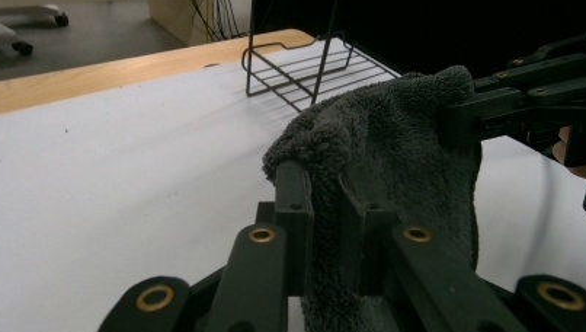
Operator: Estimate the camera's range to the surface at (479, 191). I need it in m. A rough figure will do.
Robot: 0.35
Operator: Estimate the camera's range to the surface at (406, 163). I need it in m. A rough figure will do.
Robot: 0.15
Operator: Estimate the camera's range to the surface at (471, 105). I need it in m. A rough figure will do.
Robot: 0.15
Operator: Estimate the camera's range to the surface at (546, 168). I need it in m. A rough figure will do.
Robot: 0.41
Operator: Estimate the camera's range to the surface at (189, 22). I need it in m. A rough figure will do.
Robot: 1.64
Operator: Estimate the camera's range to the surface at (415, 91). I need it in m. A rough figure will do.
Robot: 0.15
